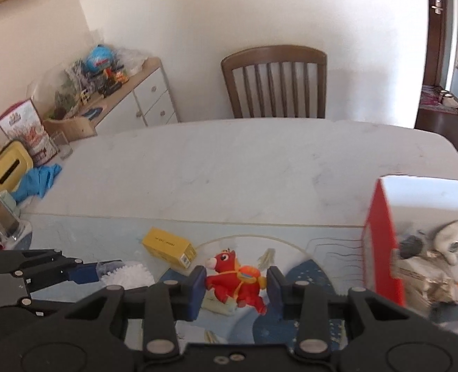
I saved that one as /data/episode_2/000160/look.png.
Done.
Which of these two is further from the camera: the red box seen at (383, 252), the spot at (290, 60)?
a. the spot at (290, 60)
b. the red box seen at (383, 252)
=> a.
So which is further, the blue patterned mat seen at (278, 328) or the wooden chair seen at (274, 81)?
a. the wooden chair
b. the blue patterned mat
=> a.
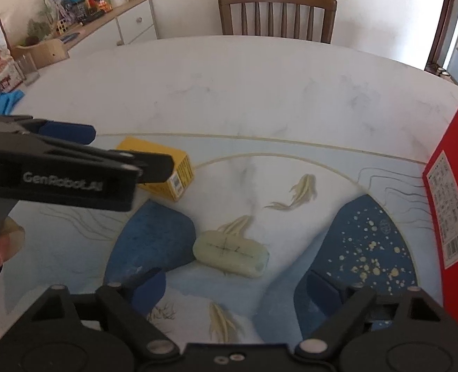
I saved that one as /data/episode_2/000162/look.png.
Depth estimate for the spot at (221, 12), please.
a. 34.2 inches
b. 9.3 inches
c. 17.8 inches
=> a.
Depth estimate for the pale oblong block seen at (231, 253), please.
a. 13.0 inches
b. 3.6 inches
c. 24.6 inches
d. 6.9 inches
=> d.
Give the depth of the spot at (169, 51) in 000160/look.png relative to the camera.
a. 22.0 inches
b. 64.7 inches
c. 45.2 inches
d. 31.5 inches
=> c.
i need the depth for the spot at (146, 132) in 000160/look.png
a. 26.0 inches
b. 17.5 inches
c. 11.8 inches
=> a.
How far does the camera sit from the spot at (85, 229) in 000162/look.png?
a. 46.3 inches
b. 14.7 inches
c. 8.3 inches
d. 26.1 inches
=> c.
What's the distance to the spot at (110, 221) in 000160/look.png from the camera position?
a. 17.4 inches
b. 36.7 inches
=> a.
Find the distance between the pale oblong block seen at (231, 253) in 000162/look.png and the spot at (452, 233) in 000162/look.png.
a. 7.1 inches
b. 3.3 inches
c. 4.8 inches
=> a.
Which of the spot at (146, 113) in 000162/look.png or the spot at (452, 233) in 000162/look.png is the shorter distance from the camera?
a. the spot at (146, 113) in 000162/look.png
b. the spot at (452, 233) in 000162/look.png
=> b.
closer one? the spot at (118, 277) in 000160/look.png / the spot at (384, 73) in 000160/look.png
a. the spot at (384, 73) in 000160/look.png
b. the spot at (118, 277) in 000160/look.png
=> b.
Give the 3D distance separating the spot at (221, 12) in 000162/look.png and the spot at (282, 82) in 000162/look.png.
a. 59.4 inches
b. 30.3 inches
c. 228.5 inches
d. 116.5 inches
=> b.
